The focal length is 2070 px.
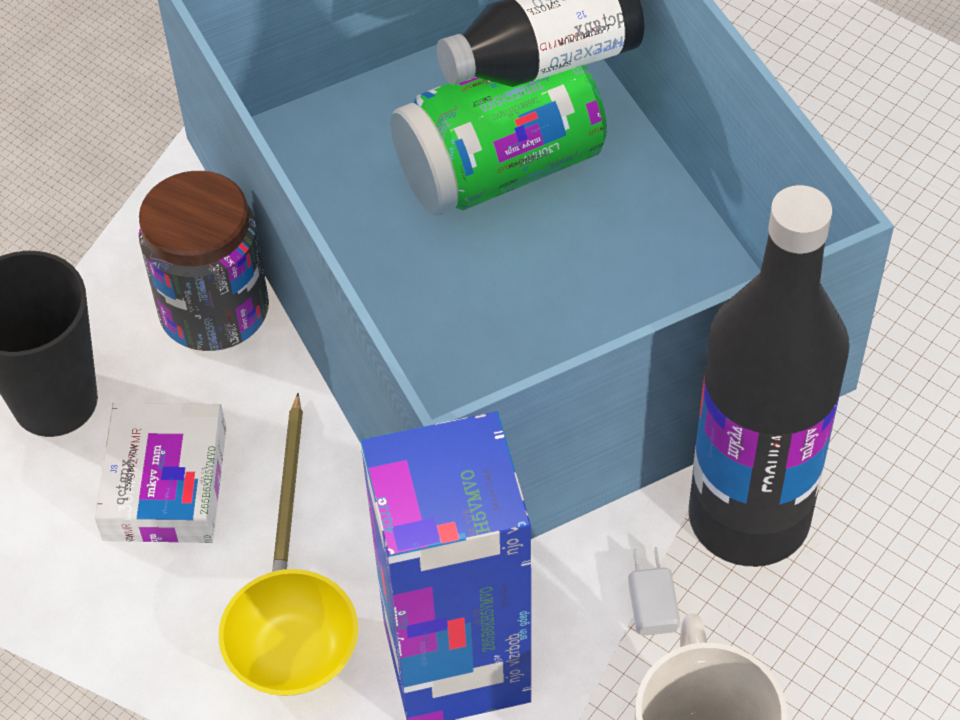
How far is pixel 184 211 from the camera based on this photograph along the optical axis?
1.290m

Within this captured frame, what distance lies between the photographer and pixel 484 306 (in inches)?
54.04

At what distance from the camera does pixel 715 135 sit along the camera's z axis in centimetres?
136.3

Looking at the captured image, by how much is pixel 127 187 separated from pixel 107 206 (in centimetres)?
3.3

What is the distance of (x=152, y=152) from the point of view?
7.648 ft

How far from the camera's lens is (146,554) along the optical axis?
127.5cm

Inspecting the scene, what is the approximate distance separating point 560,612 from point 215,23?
0.460 meters

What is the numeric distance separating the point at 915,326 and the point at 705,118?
194mm

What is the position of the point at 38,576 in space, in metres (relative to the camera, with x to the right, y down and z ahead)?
(-0.270, 0.132, 1.268)

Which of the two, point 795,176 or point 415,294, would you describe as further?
point 415,294

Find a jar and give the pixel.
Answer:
(495, 136)

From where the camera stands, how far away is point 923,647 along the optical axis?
122.9 centimetres

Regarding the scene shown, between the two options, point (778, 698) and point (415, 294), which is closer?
point (778, 698)

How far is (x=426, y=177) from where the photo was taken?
1.374m

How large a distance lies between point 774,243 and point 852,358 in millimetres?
270

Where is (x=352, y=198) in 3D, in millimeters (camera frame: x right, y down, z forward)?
(-88, -111, 1427)

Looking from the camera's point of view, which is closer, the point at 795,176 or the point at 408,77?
the point at 795,176

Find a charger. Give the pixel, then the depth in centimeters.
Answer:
(653,599), 123.3 centimeters

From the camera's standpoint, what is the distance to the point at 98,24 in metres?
2.445
